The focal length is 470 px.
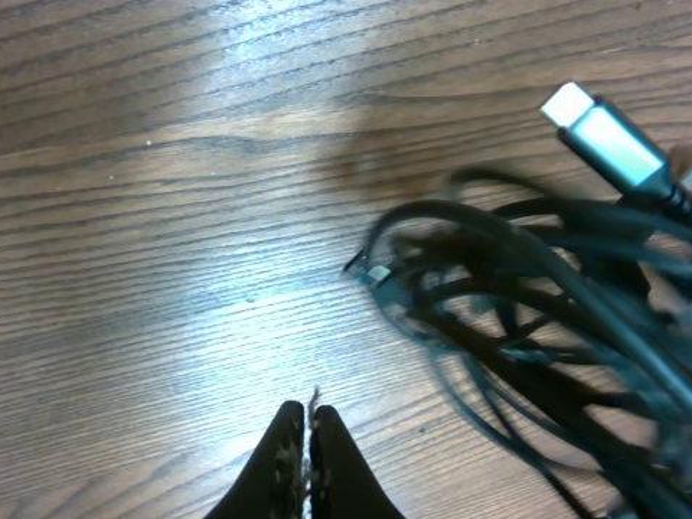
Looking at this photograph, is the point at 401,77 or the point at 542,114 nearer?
the point at 401,77

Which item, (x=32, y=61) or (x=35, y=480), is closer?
(x=32, y=61)

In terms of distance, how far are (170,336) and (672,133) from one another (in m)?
0.265

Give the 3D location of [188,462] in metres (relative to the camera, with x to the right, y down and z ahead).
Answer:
(-0.084, 0.108, 0.244)

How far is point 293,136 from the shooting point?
18.6 centimetres

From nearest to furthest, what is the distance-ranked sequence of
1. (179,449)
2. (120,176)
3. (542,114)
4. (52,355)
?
(120,176)
(52,355)
(542,114)
(179,449)

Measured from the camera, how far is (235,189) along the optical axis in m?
0.188

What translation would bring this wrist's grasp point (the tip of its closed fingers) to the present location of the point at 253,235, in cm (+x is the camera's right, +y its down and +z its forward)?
(-3.3, -4.4, 10.4)

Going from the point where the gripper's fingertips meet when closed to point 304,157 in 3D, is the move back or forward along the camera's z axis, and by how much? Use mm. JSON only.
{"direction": "forward", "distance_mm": 96}

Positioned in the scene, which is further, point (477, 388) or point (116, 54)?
point (477, 388)

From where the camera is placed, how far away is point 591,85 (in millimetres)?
218

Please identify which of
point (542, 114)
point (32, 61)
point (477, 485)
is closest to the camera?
point (32, 61)

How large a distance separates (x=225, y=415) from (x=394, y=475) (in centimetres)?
12.5

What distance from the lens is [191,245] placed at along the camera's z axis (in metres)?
0.192

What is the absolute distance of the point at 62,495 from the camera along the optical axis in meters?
0.228

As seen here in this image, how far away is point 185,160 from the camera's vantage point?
0.579 feet

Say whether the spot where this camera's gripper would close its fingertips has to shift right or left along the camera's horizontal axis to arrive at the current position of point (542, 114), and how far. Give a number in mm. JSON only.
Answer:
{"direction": "right", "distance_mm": 96}

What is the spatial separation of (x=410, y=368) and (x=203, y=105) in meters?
0.173

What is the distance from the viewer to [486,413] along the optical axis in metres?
0.300

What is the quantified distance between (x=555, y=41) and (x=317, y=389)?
19.7 cm

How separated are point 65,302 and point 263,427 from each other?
12.0 centimetres

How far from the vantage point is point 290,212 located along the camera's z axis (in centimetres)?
20.0

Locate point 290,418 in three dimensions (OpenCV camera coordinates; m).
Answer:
(-0.010, 0.028, 0.082)

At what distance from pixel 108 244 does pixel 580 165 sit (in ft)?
0.722

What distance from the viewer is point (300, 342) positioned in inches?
9.10

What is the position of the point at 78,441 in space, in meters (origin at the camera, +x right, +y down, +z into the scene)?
(-0.130, 0.088, 0.217)

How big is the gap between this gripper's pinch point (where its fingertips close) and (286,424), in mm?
17
